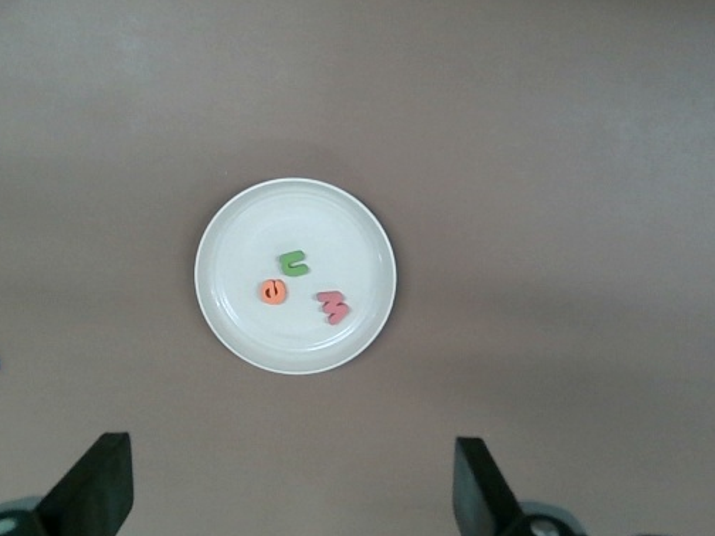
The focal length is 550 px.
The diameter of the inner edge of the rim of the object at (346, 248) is 183 millimetres.
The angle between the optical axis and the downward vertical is 11°.
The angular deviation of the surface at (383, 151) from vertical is 90°.
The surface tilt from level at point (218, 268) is 25°.
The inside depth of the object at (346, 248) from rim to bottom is 14 millimetres.
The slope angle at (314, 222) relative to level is 5°.
